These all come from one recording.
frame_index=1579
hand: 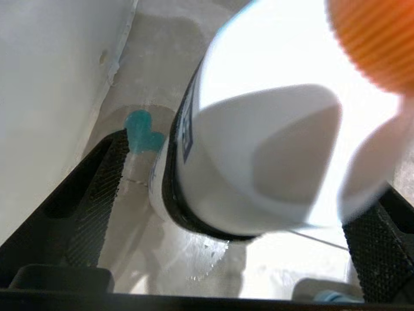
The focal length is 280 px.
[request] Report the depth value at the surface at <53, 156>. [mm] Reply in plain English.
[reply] From the lens, the surface at <53, 156> is about 235 millimetres away.
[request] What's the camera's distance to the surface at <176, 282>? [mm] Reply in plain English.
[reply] Measured from the camera, the surface at <176, 282> is 270 millimetres away.
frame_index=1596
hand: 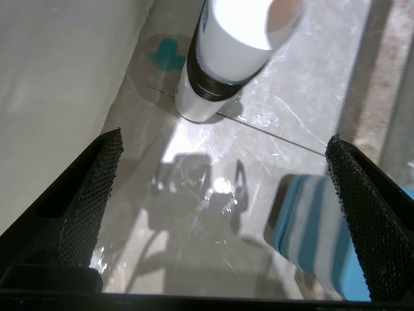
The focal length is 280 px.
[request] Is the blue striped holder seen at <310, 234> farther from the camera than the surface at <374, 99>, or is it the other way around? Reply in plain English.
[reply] Of the blue striped holder seen at <310, 234> and the surface at <374, 99>, the more remote from the camera is the surface at <374, 99>.
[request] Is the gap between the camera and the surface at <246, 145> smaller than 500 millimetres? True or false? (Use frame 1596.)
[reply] True
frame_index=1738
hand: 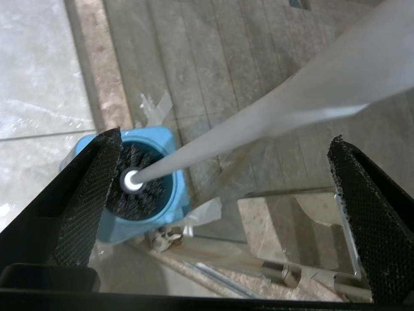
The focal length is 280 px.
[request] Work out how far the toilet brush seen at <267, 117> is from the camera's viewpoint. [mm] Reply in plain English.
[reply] From the viewpoint of this photo, the toilet brush seen at <267, 117> is 125 millimetres away.
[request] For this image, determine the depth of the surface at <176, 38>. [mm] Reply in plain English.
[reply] From the viewpoint of this photo, the surface at <176, 38> is 514 millimetres away.
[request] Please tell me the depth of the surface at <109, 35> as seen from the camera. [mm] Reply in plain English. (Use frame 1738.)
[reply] The picture puts the surface at <109, 35> at a depth of 416 millimetres.
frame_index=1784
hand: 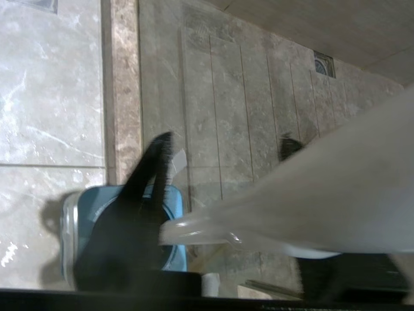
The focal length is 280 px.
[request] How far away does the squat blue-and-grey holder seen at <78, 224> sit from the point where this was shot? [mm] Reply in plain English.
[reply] The squat blue-and-grey holder seen at <78, 224> sits 239 millimetres from the camera.
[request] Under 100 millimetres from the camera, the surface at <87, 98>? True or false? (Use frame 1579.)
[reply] False
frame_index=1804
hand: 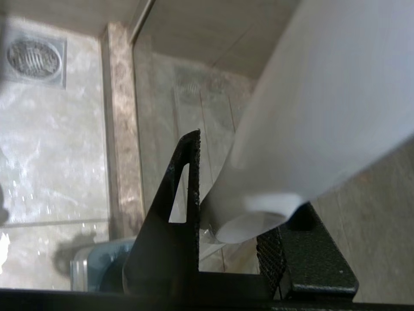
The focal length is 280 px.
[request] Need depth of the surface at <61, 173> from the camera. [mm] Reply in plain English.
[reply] The distance from the camera to the surface at <61, 173> comes out to 449 millimetres.
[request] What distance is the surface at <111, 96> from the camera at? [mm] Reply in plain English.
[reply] Measured from the camera, the surface at <111, 96> is 492 millimetres away.
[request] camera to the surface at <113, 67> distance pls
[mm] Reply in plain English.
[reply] Measured from the camera, the surface at <113, 67> is 502 millimetres away.
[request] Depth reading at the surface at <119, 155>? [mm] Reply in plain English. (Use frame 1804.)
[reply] The surface at <119, 155> is at a depth of 464 millimetres.
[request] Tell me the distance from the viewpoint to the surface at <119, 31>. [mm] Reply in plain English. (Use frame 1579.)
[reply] Looking through the camera, the surface at <119, 31> is about 295 millimetres away.
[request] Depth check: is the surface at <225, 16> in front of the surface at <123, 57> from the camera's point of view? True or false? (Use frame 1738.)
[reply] False
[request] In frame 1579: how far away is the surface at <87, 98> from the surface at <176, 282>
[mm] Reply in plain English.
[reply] As the crow flies, the surface at <176, 282> to the surface at <87, 98> is 198 millimetres.
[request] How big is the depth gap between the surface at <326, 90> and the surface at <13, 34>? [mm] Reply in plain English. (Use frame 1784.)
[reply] The depth of the surface at <326, 90> exceeds that of the surface at <13, 34> by 384 millimetres.
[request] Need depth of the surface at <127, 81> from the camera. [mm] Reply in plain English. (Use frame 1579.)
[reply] The range from the camera to the surface at <127, 81> is 296 millimetres.
